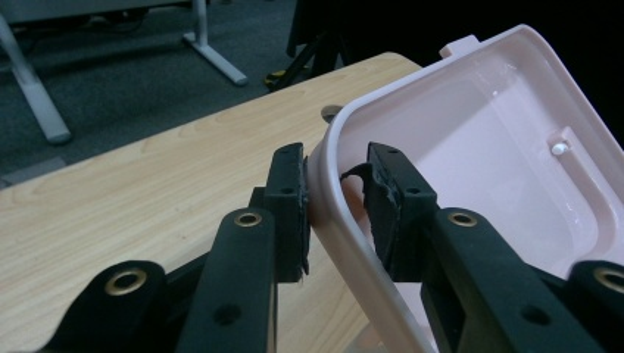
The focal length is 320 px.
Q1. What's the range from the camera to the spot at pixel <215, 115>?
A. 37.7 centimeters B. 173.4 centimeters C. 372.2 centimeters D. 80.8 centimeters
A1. A

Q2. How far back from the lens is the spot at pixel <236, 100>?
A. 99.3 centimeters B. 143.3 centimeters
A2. B

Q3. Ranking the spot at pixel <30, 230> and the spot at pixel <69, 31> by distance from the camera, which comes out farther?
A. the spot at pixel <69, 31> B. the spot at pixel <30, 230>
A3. A

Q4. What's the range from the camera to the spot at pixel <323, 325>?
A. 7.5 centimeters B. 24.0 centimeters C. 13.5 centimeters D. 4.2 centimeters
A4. B

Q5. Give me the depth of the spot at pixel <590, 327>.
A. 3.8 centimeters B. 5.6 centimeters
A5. B

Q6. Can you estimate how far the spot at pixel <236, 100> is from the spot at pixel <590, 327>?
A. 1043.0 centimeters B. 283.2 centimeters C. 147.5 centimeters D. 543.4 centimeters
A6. C

